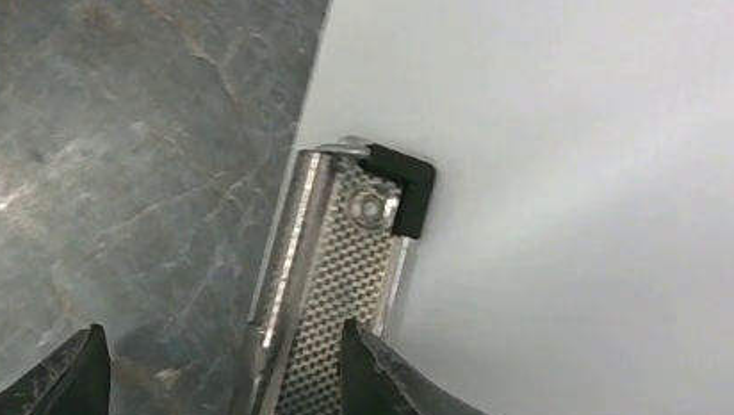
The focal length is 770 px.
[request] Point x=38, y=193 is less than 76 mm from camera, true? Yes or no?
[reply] no
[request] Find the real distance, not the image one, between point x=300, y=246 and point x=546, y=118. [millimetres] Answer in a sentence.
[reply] My estimate is 60 mm.
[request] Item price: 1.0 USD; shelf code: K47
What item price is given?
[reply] 1.0 USD
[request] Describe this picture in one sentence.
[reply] Dark gripper fingers are near a textured metal piece with a black corner, attached to a flat white board-like object on a grey, marbled surface.
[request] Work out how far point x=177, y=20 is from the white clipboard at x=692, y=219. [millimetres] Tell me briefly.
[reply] Estimated: 118 mm.
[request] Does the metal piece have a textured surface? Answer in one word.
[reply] Yes
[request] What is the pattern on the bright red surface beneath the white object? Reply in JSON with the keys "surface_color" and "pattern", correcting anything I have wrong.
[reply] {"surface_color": "grey, not bright red", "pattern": "marbled, with lighter streaks"}
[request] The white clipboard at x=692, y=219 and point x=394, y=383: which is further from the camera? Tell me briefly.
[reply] the white clipboard at x=692, y=219
